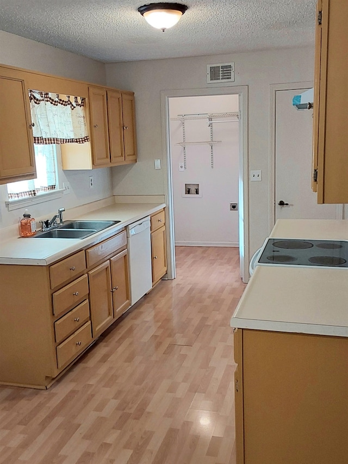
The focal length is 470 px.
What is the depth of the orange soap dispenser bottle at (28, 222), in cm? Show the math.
Edge pixels: (26, 210), (26, 237)
Actual size ≈ 21.1 cm
Size in pixels = 237 - 210 = 27 px
Depth = focal length × actual size / size in pixels = 470 × 21.1 / 27 = 367.3 cm
